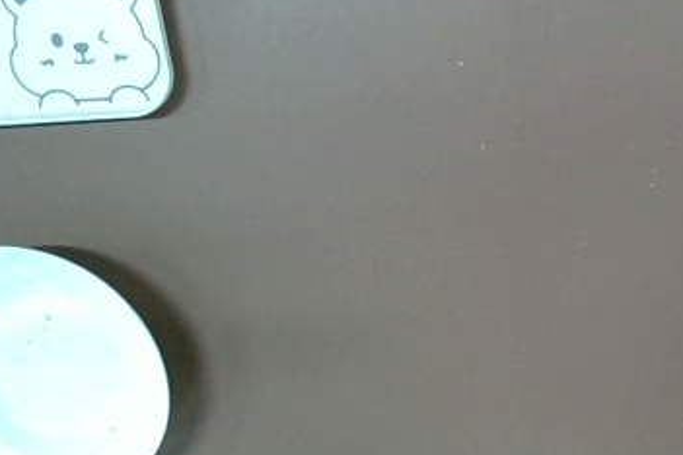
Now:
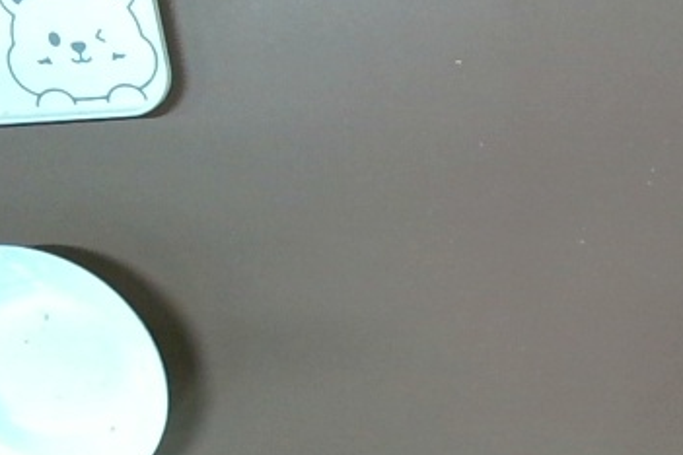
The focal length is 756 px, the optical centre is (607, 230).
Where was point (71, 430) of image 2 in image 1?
[72, 431]
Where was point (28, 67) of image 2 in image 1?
[30, 68]
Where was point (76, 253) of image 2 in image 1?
[78, 254]
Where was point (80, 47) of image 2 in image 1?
[83, 48]
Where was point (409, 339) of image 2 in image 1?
[411, 340]
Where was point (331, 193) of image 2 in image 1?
[333, 194]
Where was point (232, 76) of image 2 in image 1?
[234, 78]
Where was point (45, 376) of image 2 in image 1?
[47, 377]
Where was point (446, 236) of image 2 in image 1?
[448, 237]
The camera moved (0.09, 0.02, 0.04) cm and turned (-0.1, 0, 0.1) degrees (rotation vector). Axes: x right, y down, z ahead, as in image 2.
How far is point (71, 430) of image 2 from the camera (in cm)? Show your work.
In image 1: (72, 431)
Lens distortion: too large to triangulate
Depth ≈ 63.5 cm
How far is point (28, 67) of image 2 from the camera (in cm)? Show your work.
In image 1: (30, 68)
Lens distortion: too large to triangulate
Depth ≈ 57.1 cm
